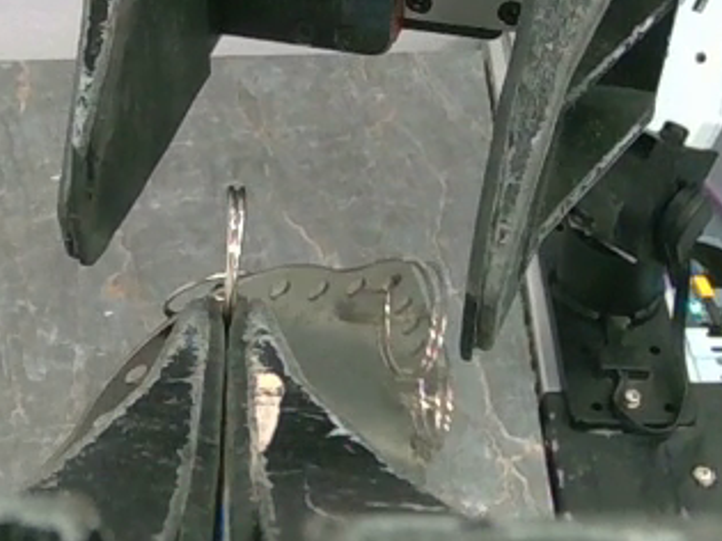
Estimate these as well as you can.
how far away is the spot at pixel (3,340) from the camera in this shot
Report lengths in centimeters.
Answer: 62.1
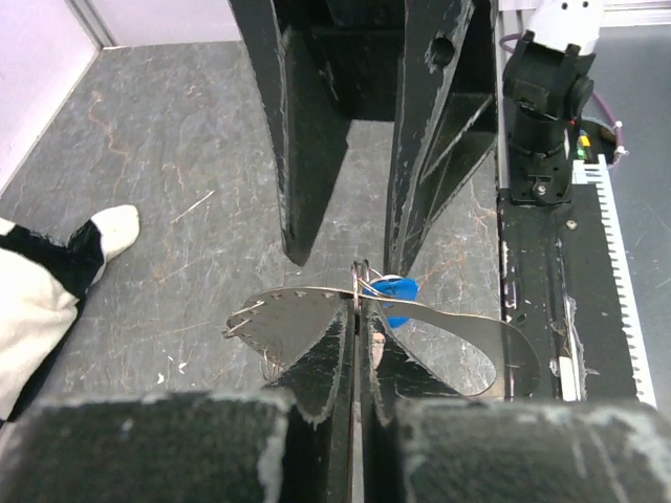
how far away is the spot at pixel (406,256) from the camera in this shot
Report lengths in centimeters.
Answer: 16.1
